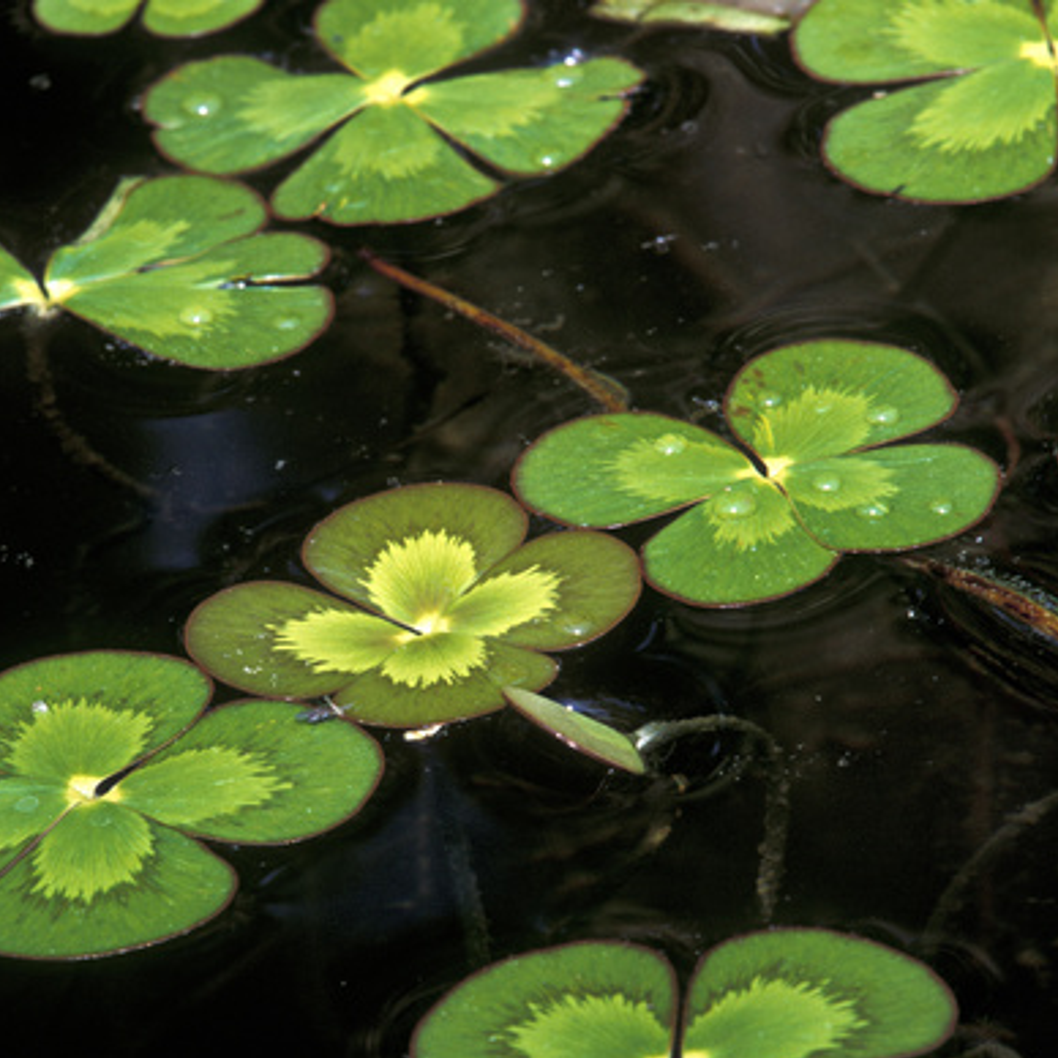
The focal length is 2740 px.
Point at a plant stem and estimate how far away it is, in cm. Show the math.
Position in the image: (508, 334)
Opposite edges: (361, 252), (625, 402)
Size in the image = √((625 − 361)² + (402 − 252)²) = 304 px
Physical size ≈ 3.5 cm
Distance from the camera = focal length × physical size ÷ size in the image = 2740 × 3.5 ÷ 304 = 31.5 cm
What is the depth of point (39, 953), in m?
0.269
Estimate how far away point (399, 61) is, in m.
0.366
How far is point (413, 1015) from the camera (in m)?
0.261
